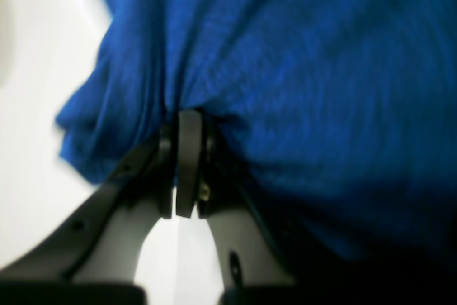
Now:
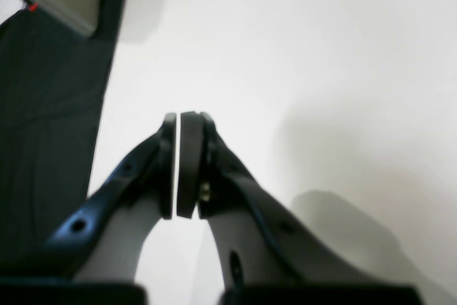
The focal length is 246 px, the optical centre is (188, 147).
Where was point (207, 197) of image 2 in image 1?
on the gripper
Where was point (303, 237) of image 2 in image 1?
on the gripper
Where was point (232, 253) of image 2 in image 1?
on the gripper
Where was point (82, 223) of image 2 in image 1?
on the gripper
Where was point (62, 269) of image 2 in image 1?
on the gripper
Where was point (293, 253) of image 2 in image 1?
on the gripper
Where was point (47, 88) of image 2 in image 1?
out of view
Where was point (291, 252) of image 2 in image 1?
on the gripper
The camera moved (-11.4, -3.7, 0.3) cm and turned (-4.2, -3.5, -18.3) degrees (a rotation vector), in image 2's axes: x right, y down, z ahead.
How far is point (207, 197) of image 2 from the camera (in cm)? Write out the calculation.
Match in image 1: it moves with the camera, so can't triangulate
Depth ≈ 9.9 cm
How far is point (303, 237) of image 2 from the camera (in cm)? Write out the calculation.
Match in image 1: it moves with the camera, so can't triangulate
Depth ≈ 6.2 cm
